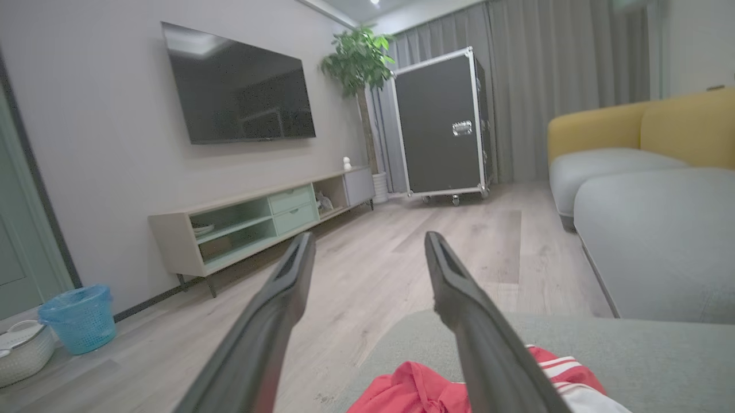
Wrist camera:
1. What's the spatial distance between the spot at x=61, y=190 and the spot at x=171, y=258? In m, please. A rough figure will do.
Somewhere around 0.6 meters.
2. distance the spot at x=542, y=55 and the spot at x=299, y=181
In m, please. A rough figure will do.
Somewhere around 2.9 meters.
3. If you measured from the camera, would the spot at x=299, y=181 or the spot at x=511, y=85 be closer?
The spot at x=299, y=181, by the look of it.
4. How far into the scene is the spot at x=542, y=55, counting from the camera? In m, please. A rough figure will do.
Somewhere near 2.9 meters.
5. Give me the depth of the spot at x=85, y=222. In m, please. A rough figure will do.
Close to 1.4 meters.
6. ok so the spot at x=147, y=273 and the spot at x=61, y=190, which one is further away from the camera in this shot
The spot at x=147, y=273 sits farther back.
7. Find the distance between the spot at x=511, y=85 and the spot at x=147, y=273. In m, please. A rough figure will do.
Somewhere around 3.8 meters.
